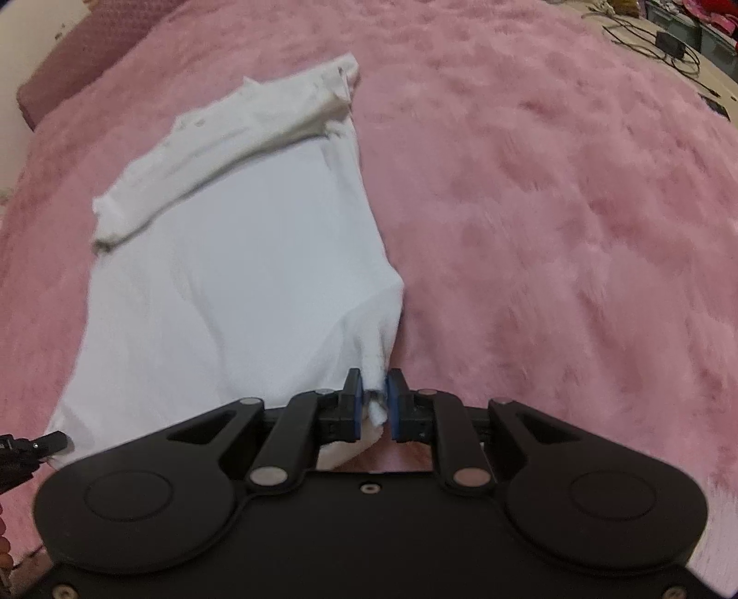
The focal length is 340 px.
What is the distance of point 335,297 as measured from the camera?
228 mm

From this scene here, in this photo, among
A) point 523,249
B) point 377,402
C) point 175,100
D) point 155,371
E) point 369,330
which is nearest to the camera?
point 377,402

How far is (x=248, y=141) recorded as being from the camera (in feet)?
1.18

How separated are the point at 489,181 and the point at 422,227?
68 millimetres

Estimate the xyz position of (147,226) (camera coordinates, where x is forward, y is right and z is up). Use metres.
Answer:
(0.360, -0.284, 0.092)

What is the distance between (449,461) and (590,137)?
30.1cm

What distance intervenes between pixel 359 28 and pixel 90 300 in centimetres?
62.9

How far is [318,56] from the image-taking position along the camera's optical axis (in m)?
0.47

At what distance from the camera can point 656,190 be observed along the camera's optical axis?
0.627 ft

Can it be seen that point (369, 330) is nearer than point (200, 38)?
Yes

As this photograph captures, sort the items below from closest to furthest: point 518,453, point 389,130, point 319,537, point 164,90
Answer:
point 319,537 → point 518,453 → point 389,130 → point 164,90

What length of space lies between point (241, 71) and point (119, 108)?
625mm

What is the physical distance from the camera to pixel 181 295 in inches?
11.01

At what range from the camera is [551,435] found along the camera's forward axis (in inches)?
2.92

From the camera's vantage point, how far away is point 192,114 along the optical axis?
47.4 centimetres

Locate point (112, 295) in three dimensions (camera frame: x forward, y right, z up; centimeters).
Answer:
(32.3, -30.9, 0.4)

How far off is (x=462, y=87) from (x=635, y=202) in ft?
0.72

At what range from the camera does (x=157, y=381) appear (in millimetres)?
246

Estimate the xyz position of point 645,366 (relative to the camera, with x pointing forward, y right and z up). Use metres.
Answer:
(0.149, 0.158, -0.039)

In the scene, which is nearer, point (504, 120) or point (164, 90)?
point (504, 120)

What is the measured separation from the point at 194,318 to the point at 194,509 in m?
0.25

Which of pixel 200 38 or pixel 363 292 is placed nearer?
pixel 363 292

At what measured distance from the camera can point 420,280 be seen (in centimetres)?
21.9
